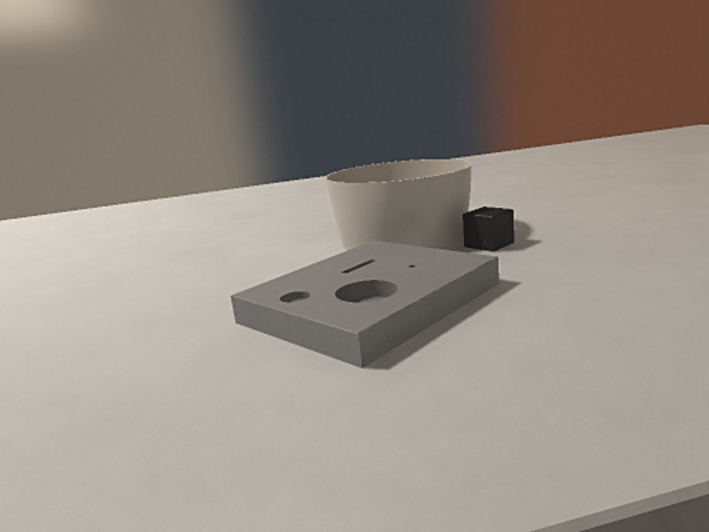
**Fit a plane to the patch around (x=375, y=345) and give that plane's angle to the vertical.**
about 0°

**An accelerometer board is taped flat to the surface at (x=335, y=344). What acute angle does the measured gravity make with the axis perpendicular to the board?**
about 90°

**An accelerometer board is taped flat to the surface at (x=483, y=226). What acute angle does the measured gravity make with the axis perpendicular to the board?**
about 90°

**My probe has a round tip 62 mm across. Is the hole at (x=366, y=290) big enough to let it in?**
no

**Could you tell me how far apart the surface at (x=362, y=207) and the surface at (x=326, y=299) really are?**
about 118 mm

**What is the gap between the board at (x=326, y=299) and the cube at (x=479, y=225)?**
about 50 mm

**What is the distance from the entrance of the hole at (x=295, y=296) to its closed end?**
about 4 mm

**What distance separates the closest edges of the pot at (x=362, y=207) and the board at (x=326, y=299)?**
about 13 mm

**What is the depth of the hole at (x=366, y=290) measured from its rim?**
about 9 mm

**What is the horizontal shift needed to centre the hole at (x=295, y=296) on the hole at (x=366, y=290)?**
about 35 mm

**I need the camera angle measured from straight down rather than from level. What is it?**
about 73°

